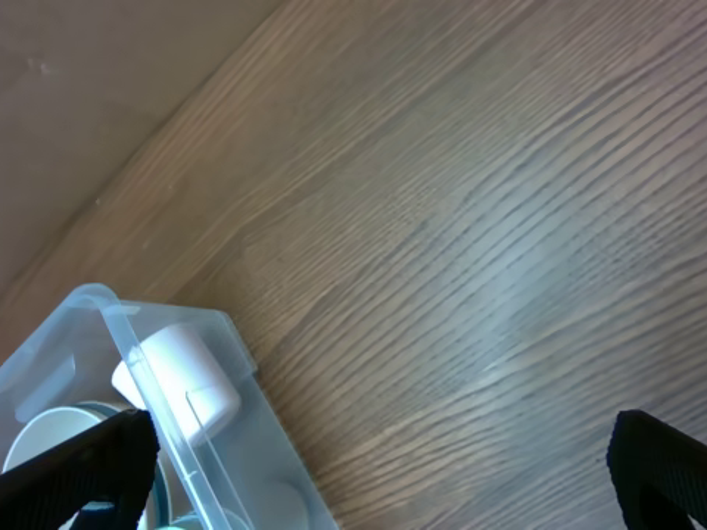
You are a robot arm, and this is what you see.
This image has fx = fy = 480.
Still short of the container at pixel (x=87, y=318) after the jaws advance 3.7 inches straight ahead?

Yes

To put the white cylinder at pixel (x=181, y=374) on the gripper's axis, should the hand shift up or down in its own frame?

Down

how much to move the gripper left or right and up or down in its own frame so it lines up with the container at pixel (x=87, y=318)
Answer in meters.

0.215 meters to the left / 0.112 meters down

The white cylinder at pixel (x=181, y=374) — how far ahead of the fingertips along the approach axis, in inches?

Approx. 8.9 inches

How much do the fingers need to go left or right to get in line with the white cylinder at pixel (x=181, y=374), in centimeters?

15.1 centimeters to the left

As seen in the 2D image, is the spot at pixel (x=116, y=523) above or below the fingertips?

Below

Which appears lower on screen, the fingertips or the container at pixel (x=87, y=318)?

The fingertips

